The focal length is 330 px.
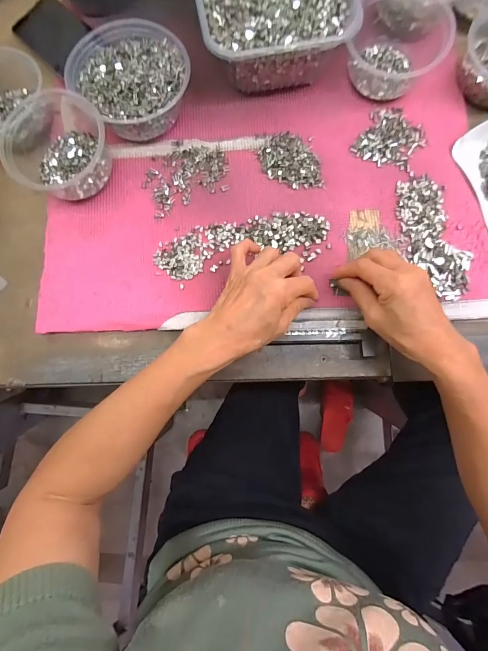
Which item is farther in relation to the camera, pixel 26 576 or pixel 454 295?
pixel 454 295

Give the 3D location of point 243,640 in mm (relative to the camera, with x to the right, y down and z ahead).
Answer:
(-1, 216, 229)

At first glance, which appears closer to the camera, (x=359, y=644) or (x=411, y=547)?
(x=359, y=644)

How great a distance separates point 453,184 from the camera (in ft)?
1.321

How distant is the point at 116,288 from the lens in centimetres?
38.8

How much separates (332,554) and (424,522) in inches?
7.11

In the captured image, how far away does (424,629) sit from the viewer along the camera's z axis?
259 millimetres

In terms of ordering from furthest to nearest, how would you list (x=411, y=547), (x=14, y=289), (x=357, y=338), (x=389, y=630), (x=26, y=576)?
(x=411, y=547) > (x=14, y=289) > (x=357, y=338) > (x=389, y=630) > (x=26, y=576)

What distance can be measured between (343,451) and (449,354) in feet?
2.617

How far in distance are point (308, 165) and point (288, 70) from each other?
10.8 cm

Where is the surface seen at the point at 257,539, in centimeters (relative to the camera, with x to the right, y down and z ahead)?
(1.6, 26.6, 41.5)

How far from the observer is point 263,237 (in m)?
0.388

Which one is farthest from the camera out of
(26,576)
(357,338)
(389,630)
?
(357,338)

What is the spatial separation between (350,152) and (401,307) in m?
0.228

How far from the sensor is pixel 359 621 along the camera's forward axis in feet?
0.831

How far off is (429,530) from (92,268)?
0.585 metres

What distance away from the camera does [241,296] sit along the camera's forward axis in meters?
0.313

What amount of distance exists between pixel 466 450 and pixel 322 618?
0.636 ft

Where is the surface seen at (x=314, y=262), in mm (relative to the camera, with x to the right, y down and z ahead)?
(82, -74, 388)

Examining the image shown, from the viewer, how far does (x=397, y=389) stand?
71.2 centimetres

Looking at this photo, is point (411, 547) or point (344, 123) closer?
point (344, 123)

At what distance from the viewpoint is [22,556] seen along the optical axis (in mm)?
252

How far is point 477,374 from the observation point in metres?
0.292
